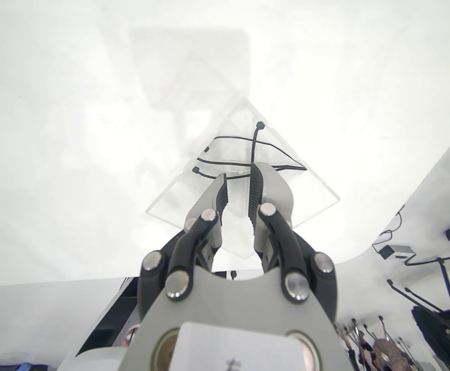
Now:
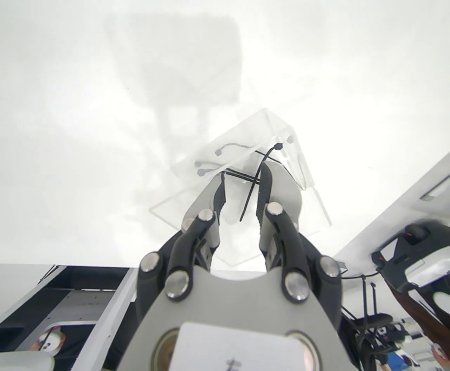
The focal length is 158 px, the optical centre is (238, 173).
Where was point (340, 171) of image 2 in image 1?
[339, 145]
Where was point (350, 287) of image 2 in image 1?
[424, 274]
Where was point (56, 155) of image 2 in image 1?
[93, 186]
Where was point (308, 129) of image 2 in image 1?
[288, 112]
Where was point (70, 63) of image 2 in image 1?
[82, 115]
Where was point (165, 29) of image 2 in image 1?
[136, 68]
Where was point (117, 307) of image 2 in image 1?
hidden
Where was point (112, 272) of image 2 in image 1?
hidden
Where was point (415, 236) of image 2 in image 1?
out of view
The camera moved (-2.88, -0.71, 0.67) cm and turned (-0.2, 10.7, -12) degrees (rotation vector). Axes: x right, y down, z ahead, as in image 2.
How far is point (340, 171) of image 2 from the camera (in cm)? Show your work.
Match in image 1: (339, 145)
Lens distortion: small
Corrected for the turn = (339, 145) rotated by (0.2, -10.7, 12) degrees = (305, 164)
Disparity in x = 305 - 340 = -35 px
Pixels from centre = 305 - 238 = 67 px
Depth = (focal length * move right - pixels from centre * move ahead) / disparity = (158 * (-2.88) - 67 * 0.67) / (-35) = (-455.04 - 44.89) / (-35) = -499.93 / (-35) = 14.3 cm
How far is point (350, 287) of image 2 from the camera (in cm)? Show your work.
Match in image 1: (424, 274)
Lens distortion: small
Corrected for the turn = (424, 274) rotated by (0.2, -10.7, 12) degrees = (346, 285)
Disparity in x = 346 - 350 = -4 px, too small to triangulate
Depth ~ 218.6 cm
